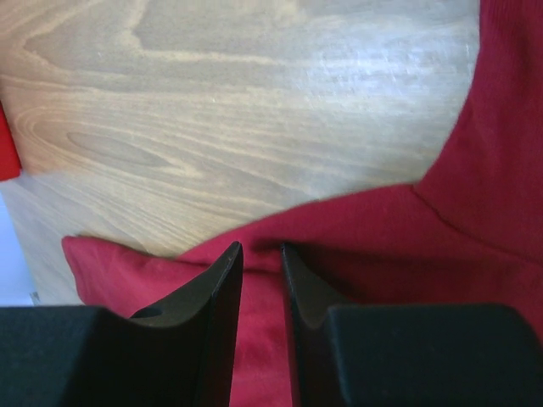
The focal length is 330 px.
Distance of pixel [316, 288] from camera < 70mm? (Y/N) N
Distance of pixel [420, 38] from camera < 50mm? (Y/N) N
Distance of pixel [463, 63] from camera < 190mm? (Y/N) Y
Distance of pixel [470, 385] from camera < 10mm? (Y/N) N
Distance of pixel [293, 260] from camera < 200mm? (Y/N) Y
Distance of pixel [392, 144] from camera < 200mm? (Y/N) Y
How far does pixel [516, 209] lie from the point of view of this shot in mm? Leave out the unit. 87
